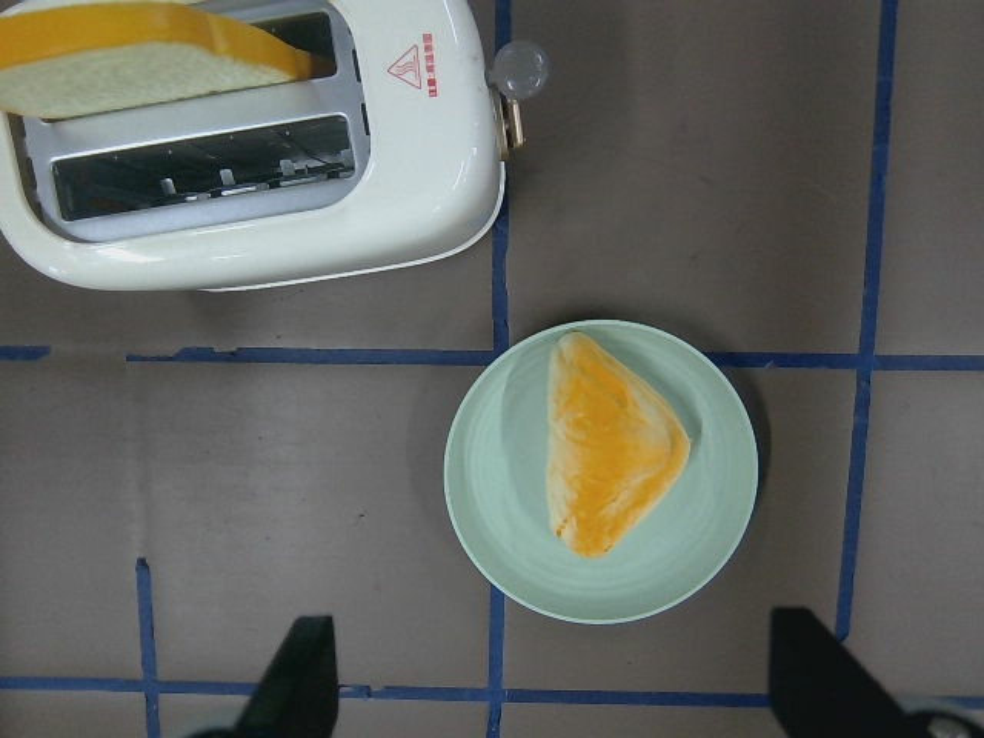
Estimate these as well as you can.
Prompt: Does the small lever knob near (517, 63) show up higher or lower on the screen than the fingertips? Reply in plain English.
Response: In the picture, the small lever knob near (517, 63) appears higher than the fingertips.

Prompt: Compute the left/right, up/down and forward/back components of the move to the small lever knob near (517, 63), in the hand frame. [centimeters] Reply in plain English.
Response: Roughly 0.3 cm to the left, 17.5 cm up and 15.9 cm forward.

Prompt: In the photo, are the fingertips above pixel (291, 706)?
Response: Yes.

